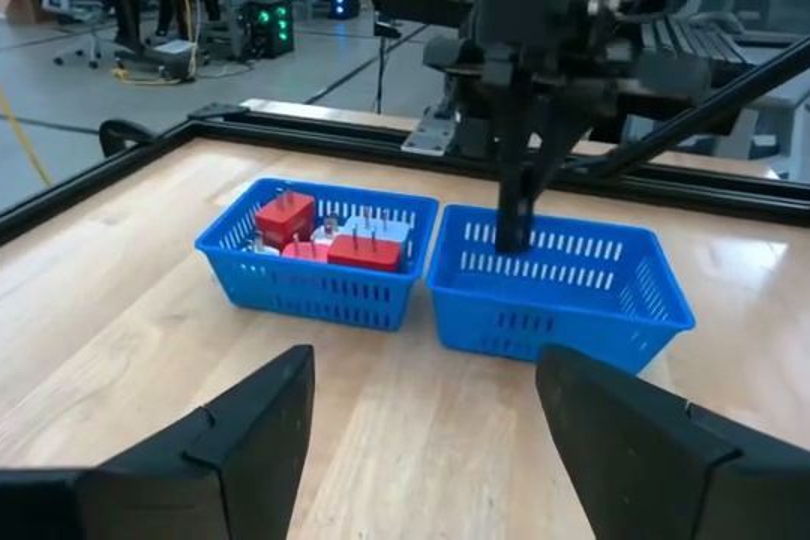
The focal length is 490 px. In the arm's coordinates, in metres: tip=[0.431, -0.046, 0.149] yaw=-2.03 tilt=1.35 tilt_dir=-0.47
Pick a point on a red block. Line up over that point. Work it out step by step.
Red block: at (288, 218)
Going straight down, the gripper lands: below the image
Error right in the image ≈ -0.071 m
Error up in the image ≈ 0.239 m
Image right, in the arm's axes = (cos(yaw), sin(yaw)) = (cos(-2.03), sin(-2.03)) = (-0.443, -0.896)
Image up, in the arm's axes = (-sin(yaw), cos(yaw)) = (0.896, -0.443)
Move = error right × image right + error up × image up = -0.071 × (-0.443, -0.896) + 0.239 × (0.896, -0.443) = (0.246, -0.042) m
Target = tip + move = (0.431, -0.046) + (0.246, -0.042) = (0.677, -0.088) m
Distance to move = √(0.246² + (-0.042)²) = 0.250 m
Already lined up (within 0.02 m)? 0.250 ≥ 0.02, so no
